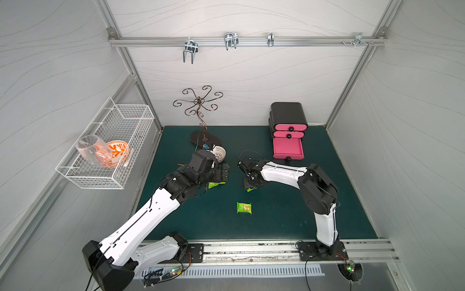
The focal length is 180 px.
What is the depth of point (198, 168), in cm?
52.3
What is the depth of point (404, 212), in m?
0.484
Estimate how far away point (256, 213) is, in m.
0.864
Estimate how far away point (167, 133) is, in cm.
120.7
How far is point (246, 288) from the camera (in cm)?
68.1
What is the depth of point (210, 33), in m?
0.810
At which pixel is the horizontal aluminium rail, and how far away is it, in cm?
(113, 40), 78.4 cm
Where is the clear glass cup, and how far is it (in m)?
(89, 146), 0.493 m
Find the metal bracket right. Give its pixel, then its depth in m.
(358, 39), 0.784 m
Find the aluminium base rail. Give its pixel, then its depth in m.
(217, 251), 0.764 m
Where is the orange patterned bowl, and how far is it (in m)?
(112, 154), 0.678 m
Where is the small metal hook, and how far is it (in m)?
(270, 41), 0.799 m
